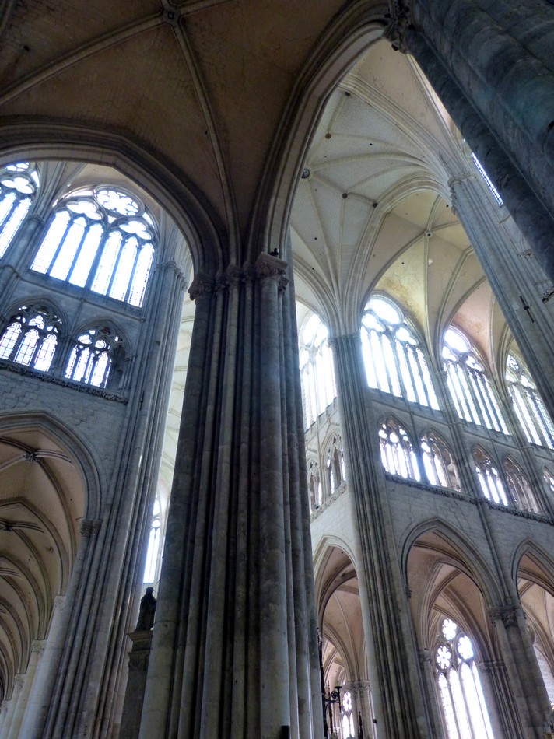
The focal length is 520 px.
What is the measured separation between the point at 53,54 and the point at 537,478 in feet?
59.4

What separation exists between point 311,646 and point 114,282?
38.9ft

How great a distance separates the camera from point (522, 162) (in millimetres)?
3959

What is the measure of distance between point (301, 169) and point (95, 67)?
415cm

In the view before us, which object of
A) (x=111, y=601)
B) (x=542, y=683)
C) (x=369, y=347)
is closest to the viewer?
(x=111, y=601)

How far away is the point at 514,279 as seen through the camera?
9539mm

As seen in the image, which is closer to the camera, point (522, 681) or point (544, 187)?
point (544, 187)

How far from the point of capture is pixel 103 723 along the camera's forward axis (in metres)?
8.09

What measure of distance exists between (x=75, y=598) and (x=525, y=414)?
717 inches

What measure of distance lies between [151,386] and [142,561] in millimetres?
4061

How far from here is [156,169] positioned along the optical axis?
33.8ft

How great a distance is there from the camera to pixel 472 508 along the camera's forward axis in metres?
15.7

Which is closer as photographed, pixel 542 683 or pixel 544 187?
pixel 544 187

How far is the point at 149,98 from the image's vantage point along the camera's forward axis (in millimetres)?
9945

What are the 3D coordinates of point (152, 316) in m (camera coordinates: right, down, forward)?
(-3.37, -1.44, 14.03)

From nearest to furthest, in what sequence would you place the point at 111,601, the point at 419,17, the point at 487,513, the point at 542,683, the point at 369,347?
the point at 419,17 < the point at 111,601 < the point at 542,683 < the point at 487,513 < the point at 369,347

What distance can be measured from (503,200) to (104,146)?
8.27 metres

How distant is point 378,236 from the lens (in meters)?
19.3

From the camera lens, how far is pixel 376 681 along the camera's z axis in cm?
1068

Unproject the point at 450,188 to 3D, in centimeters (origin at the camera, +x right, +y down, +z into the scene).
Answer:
(422, -439, 1262)

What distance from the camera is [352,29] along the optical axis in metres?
8.27

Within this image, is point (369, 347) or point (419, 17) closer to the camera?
point (419, 17)

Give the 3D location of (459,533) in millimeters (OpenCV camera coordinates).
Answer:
(5186, 4655, 14781)
